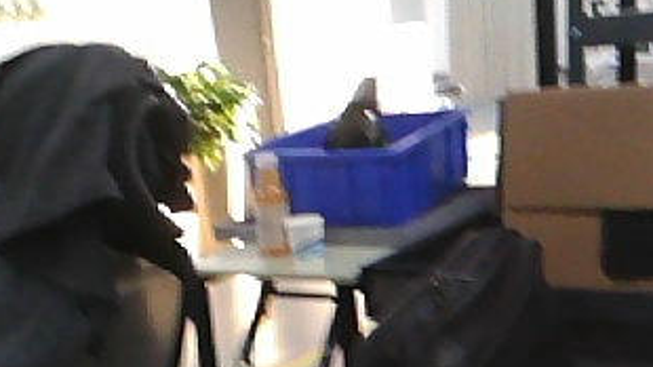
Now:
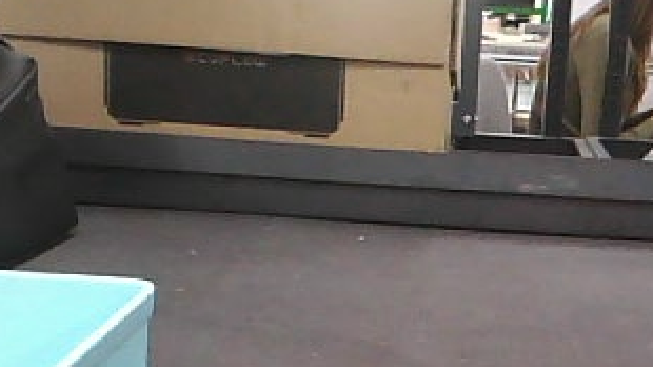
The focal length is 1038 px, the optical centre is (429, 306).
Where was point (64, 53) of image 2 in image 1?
[564, 222]
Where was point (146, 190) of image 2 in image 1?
[640, 346]
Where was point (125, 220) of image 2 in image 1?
out of view
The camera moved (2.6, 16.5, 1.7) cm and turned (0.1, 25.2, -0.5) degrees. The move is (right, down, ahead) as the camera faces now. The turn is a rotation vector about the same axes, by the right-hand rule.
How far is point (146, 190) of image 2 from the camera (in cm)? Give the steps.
In image 1: (640, 346)
Lens distortion: small
With the camera's turn undone = (640, 346) rotated by (-0.1, -25.2, 0.5) degrees = (175, 348)
Disparity in y = 348 - 190 = 158 px
Pixels from centre = 348 - 306 = 42 px
Depth = (focal length * move down - pixels from centre * move ahead) / disparity = (1038 * 16.5 - 42 * 1.7) / 158 = (17127 - 71.4) / 158 = 17055.6 / 158 = 107.9 cm
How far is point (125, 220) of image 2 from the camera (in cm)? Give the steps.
In image 1: out of view, so can't triangulate
Depth by eye ~ 105.4 cm
